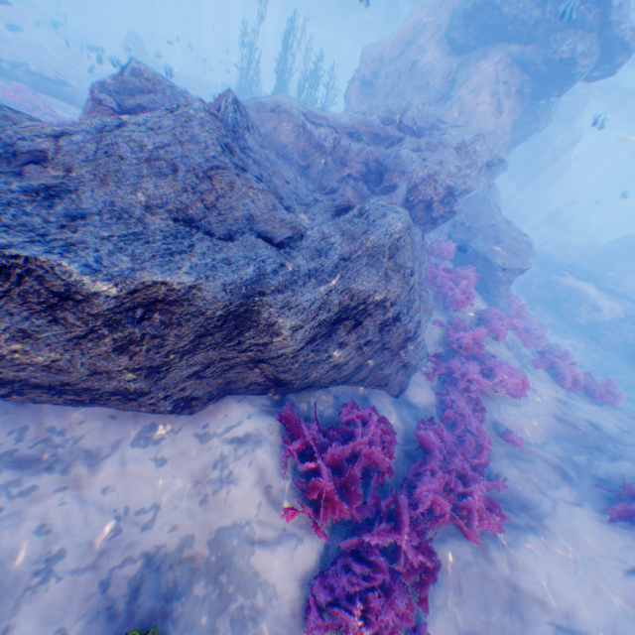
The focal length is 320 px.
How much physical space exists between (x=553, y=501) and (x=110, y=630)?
25.7ft

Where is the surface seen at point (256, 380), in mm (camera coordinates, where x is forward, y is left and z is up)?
(4816, 926, -956)

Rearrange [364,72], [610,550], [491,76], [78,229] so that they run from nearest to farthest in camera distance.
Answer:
1. [78,229]
2. [610,550]
3. [491,76]
4. [364,72]

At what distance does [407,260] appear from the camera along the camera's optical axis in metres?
5.64

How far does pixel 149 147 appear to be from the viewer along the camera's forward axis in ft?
14.3

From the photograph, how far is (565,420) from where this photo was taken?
348 inches

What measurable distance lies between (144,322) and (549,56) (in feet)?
59.3

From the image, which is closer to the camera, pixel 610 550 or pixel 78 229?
pixel 78 229

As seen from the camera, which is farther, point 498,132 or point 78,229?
point 498,132

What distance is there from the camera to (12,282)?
2838mm

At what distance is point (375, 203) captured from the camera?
6070 millimetres

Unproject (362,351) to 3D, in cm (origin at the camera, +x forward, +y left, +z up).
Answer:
(545, -77, -59)

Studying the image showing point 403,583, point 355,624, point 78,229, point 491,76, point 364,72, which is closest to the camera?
point 78,229

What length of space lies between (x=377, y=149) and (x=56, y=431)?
1008cm

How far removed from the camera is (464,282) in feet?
33.7

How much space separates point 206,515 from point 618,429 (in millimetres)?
10913

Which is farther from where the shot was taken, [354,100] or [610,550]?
[354,100]

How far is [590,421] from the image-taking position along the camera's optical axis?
9.02 m

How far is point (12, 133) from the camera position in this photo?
3.91 meters

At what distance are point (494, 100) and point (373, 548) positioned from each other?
1712 cm

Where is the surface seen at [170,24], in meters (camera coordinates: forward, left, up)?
(56.69, 26.31, 52.35)

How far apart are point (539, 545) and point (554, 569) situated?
0.37 metres

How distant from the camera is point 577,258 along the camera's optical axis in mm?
23812
